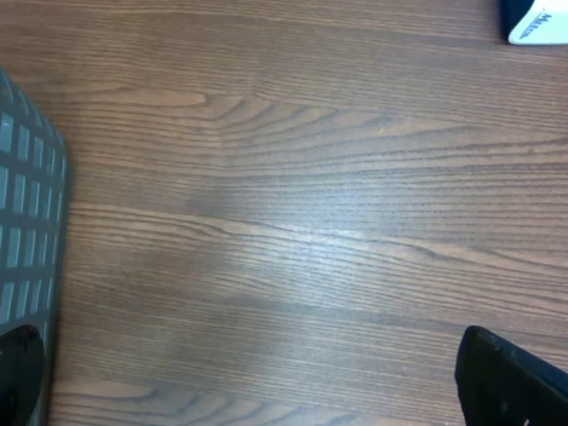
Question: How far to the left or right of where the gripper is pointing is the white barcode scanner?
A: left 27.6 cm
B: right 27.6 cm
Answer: B

